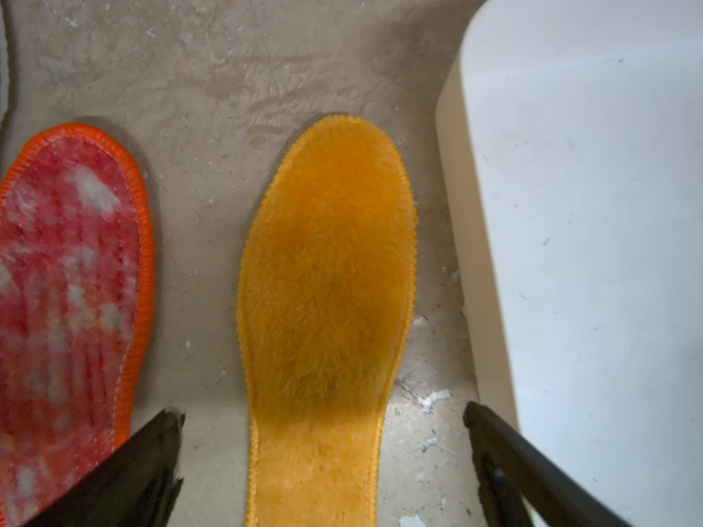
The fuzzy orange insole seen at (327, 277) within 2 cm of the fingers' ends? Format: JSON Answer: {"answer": false}
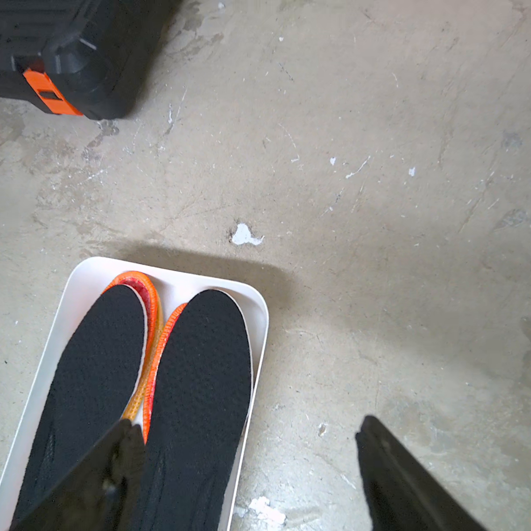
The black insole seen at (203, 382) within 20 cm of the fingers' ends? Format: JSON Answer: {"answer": true}
